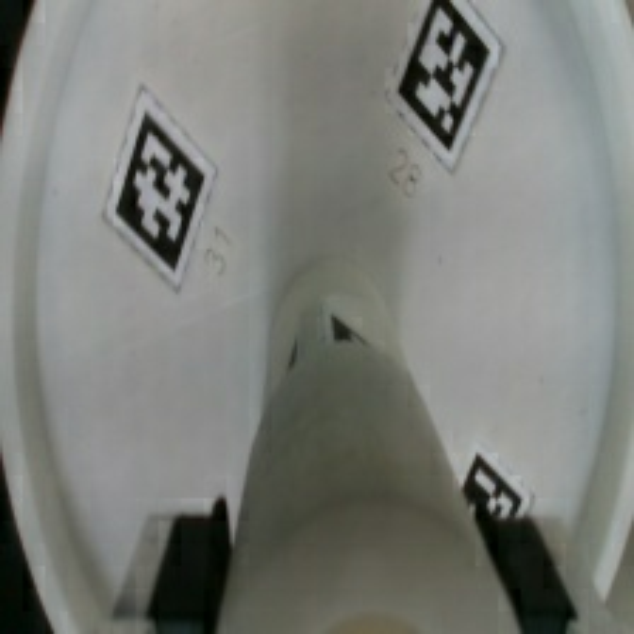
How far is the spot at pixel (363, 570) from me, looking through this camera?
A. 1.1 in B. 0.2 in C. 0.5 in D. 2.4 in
D. 2.4 in
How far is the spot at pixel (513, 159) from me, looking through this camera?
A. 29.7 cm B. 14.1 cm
B. 14.1 cm
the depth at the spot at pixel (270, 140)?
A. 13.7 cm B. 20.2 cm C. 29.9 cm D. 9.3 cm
A. 13.7 cm
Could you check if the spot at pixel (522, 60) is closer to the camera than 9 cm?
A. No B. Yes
A. No
